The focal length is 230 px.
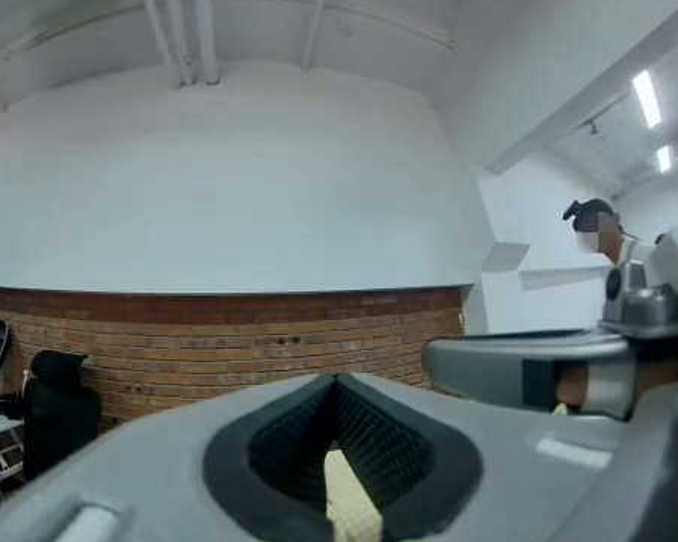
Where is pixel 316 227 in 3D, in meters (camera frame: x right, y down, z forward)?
(-0.112, -0.217, 1.108)

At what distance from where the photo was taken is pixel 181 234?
36.19 inches

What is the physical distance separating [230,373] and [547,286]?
8.947 ft

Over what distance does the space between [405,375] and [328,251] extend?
80.9 cm

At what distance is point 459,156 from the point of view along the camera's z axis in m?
1.46

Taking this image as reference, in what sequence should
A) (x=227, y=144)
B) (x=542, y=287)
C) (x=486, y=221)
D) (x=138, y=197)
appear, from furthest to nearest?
(x=542, y=287)
(x=486, y=221)
(x=227, y=144)
(x=138, y=197)

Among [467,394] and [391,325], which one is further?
[391,325]

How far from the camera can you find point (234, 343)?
38.96 inches

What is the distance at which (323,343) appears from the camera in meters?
1.11

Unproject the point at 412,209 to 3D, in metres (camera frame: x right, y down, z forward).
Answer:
(0.445, -0.372, 1.305)

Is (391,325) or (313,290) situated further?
(391,325)

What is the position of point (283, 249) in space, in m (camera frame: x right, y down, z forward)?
(-0.260, -0.099, 1.040)

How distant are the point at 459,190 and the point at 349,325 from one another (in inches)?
44.15

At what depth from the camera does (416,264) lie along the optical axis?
1.23 metres

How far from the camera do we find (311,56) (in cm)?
129.6

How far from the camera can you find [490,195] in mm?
1217

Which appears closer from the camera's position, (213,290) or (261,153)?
(213,290)

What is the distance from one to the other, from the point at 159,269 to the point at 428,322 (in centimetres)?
144.1

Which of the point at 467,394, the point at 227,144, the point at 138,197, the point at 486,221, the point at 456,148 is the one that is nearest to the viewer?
the point at 467,394

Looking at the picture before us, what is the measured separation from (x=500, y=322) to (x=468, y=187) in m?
0.87

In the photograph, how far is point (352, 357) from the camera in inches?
44.64

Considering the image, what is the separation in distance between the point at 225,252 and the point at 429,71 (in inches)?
81.53

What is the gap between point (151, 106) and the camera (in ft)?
3.19
